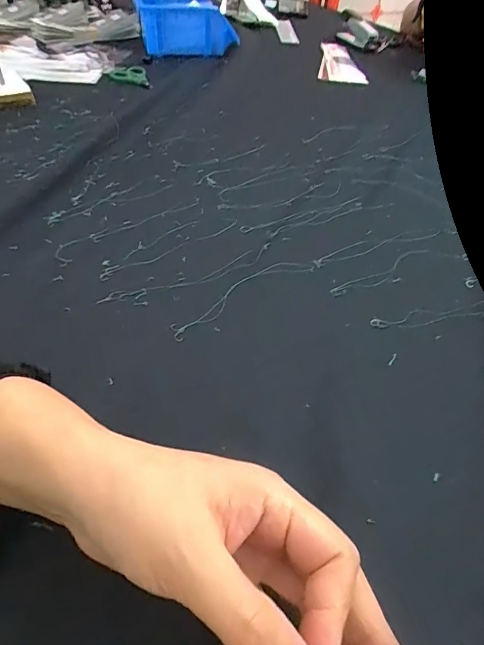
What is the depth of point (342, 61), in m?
0.829
